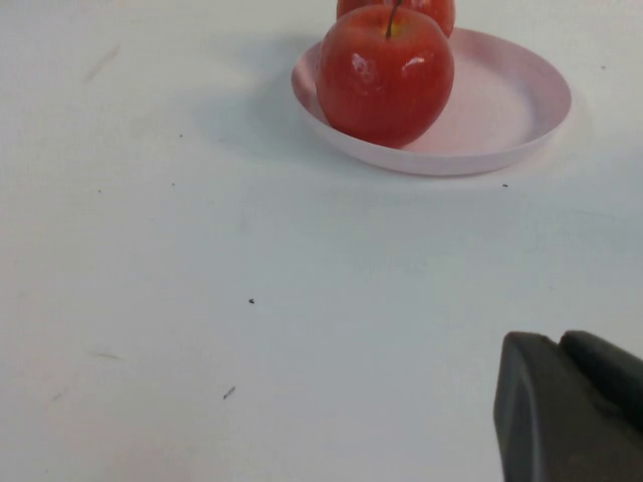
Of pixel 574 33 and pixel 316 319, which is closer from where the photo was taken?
pixel 316 319

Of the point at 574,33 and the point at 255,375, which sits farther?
the point at 574,33

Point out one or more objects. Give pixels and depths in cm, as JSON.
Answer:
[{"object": "pink plate", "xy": [501, 110], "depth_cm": 41.2}]

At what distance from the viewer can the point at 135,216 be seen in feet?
1.094

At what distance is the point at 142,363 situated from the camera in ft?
0.854

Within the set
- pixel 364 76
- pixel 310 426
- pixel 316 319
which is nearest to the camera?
pixel 310 426

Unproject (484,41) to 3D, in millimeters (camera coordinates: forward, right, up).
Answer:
(458, 125, 156)

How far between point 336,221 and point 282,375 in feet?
0.344

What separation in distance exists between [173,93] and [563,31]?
0.328 metres

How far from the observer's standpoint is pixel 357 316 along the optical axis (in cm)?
28.0

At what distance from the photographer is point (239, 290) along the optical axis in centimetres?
29.2

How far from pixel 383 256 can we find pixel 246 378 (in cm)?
9.8

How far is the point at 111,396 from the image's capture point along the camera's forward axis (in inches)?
9.75

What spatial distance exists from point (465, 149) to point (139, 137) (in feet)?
0.683

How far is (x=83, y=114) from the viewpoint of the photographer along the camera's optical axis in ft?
1.352

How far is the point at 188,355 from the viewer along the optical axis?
0.263 meters

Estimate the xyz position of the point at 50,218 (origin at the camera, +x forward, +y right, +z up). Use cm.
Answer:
(33.1, -14.5, 1.7)

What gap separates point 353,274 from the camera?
300 millimetres
